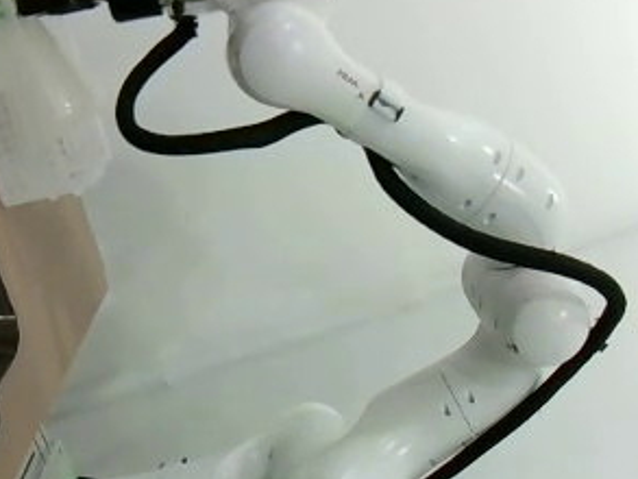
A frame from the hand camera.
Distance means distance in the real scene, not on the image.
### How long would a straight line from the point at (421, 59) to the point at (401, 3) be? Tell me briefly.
Best guess: 0.3 feet.

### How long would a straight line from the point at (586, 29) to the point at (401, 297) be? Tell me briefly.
Best guess: 1.9 feet.

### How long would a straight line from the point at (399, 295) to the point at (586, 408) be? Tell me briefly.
Best guess: 1.7 feet.

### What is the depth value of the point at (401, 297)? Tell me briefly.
About 4.3 feet from the camera.

